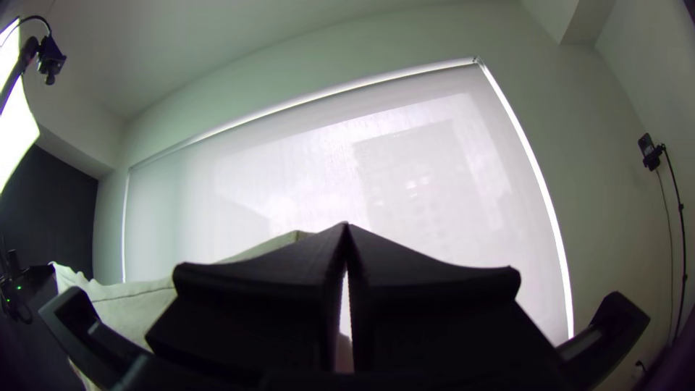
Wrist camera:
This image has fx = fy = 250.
Q: Is point (182,59) set back farther from the camera than point (510,176)?
A: Yes
Q: Is point (137,127) set back farther from the camera than point (254,198)?
A: Yes
Q: Is point (516,278) set back farther from the camera than point (254,69)?
A: No
Q: What distance is point (403,58) from the camera at? Use inches. Number only.
A: 35.6
Q: How far apart are point (137,127) and point (403,58) in real space, point to point? Use inches. Number only.
A: 62.4
Q: Compute the norm of the vector from point (254,69) to point (516,278). Use inches. Number only.
A: 47.8
Q: Now find how far point (254,198) is from point (182,59). Use inches. Number only.
A: 34.8
